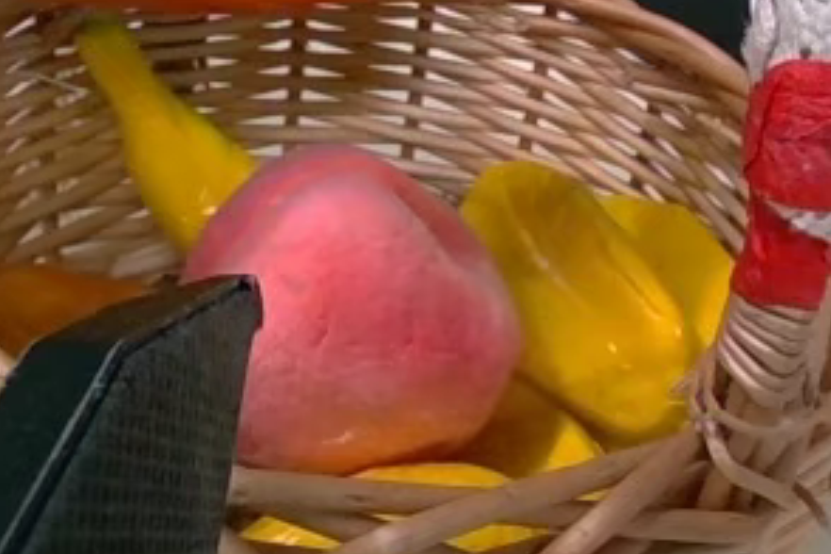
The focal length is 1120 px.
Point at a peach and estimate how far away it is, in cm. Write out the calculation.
Position in the image: (388, 351)
Edge pixels: (306, 148), (401, 459)
Size in pixels = √((401 − 306)² + (459 − 148)²) = 325 px
Real size ≈ 6.4 cm
Depth = focal length × real size ÷ size in pixels = 1120 × 6.4 ÷ 325 = 22.1 cm
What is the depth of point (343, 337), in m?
0.204
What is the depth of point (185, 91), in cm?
28.4
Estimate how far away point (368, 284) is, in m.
0.204
